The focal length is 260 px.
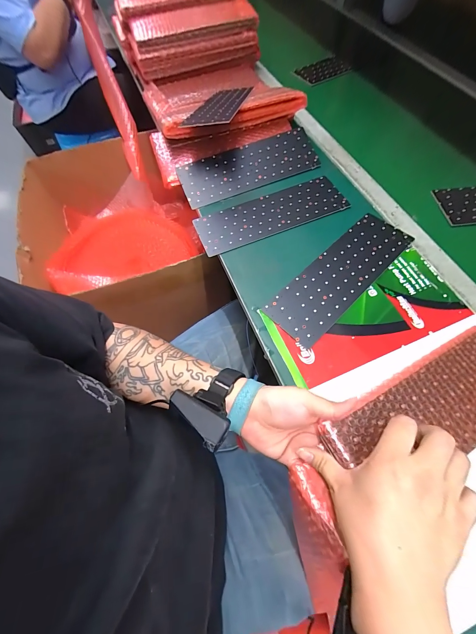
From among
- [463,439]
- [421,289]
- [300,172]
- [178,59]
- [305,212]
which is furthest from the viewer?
[178,59]

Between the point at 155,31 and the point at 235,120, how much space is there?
0.359 metres

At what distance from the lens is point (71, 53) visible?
102.2 cm

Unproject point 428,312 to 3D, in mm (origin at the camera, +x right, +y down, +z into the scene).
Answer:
(286, -7, 395)

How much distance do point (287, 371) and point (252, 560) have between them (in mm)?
258

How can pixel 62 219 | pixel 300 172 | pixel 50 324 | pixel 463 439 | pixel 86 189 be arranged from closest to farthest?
1. pixel 50 324
2. pixel 463 439
3. pixel 300 172
4. pixel 62 219
5. pixel 86 189

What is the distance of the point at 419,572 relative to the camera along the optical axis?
18.3 centimetres

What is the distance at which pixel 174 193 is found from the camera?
1.075 metres

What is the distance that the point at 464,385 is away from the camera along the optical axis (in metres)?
0.322

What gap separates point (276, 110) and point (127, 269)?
0.595 m

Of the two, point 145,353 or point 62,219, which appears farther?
point 62,219

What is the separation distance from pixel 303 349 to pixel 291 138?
45.6 centimetres

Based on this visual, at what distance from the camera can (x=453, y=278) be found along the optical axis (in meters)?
0.419

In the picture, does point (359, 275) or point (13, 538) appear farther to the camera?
point (359, 275)

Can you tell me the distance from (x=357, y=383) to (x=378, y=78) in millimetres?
1188

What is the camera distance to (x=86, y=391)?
0.736ft

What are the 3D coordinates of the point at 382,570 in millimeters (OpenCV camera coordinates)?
(102, 180, 186)

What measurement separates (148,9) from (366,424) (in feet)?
3.366

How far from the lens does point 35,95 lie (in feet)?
3.270

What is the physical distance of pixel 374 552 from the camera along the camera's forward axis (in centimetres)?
19.5

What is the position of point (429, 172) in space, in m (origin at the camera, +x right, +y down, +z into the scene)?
(0.843, -0.639, 1.159)

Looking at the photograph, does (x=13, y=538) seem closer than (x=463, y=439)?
Yes

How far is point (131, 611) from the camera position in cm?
16.0
